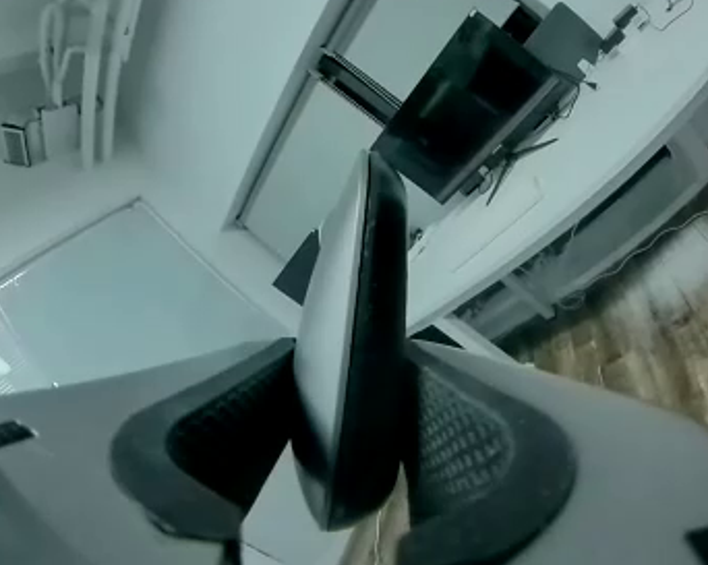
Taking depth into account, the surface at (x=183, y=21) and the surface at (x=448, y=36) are 142.4 centimeters apart.
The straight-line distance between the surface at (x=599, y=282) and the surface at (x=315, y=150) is 156.0 centimeters.
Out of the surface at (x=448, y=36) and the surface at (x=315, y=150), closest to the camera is the surface at (x=448, y=36).
